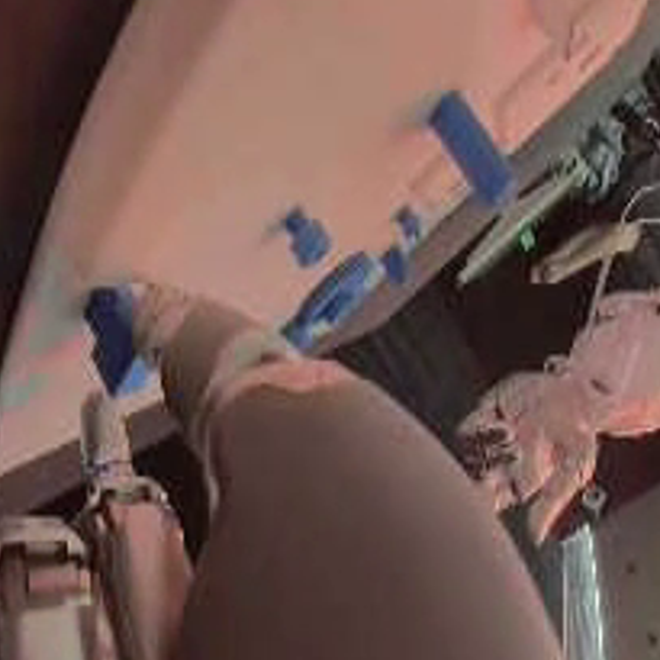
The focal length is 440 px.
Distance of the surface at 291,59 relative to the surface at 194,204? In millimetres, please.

Best guess: 38 millimetres.

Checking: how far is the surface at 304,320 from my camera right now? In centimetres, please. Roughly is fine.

32 centimetres or so.

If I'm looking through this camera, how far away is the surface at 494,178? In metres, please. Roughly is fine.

0.16 metres, roughly.

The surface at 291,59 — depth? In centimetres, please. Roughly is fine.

I'd say 9 centimetres.

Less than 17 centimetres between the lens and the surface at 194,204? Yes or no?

Yes

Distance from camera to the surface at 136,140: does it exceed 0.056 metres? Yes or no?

Yes

